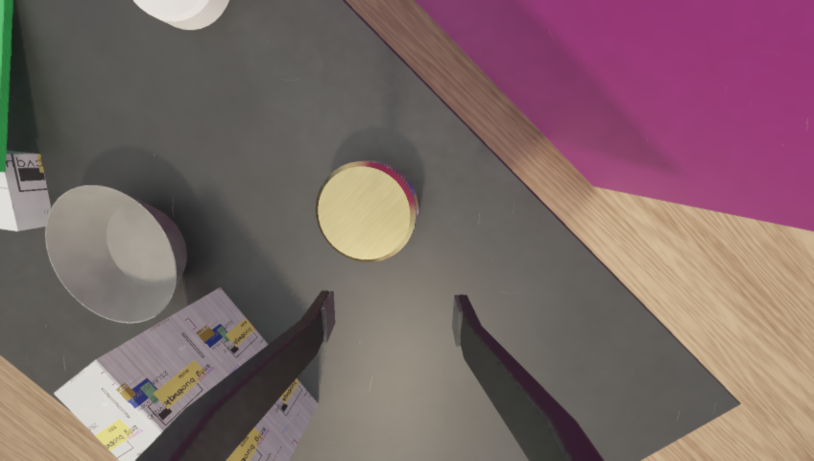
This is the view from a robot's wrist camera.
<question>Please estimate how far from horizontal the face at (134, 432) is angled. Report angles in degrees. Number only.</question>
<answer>0</answer>
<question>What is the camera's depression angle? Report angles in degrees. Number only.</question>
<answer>75</answer>
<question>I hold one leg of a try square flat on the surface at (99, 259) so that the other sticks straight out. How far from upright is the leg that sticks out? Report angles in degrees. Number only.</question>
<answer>58</answer>
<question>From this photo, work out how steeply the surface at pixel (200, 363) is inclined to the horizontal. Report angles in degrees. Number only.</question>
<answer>90</answer>
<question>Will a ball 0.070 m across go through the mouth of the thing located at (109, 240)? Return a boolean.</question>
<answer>true</answer>
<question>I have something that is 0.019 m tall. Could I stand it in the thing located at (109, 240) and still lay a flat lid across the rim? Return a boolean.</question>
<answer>true</answer>
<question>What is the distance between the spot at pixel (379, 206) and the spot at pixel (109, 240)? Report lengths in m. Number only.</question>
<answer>0.306</answer>
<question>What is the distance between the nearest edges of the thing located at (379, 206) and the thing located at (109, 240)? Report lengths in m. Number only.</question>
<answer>0.139</answer>
